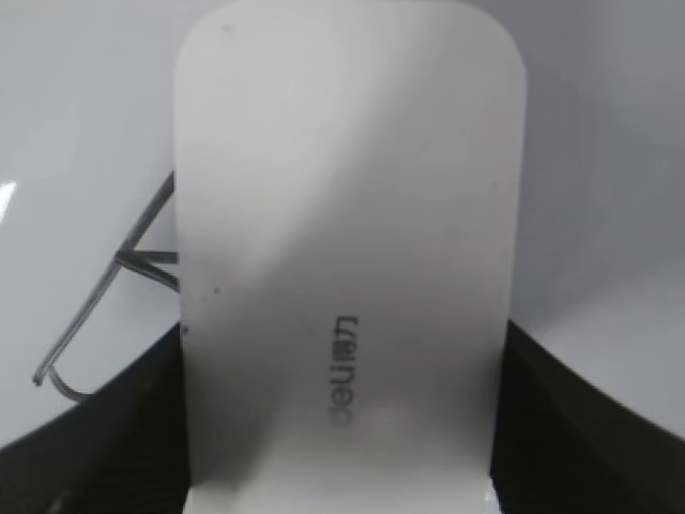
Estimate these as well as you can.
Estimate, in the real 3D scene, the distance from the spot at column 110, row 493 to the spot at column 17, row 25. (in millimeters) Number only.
114

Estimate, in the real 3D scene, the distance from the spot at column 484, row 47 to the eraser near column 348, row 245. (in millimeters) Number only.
42

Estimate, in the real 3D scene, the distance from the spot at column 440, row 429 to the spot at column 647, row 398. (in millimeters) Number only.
70

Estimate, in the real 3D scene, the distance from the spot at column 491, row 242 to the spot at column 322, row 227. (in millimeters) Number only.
31

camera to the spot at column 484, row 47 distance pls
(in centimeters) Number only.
9.3

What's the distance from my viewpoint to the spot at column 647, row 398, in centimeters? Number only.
13.9

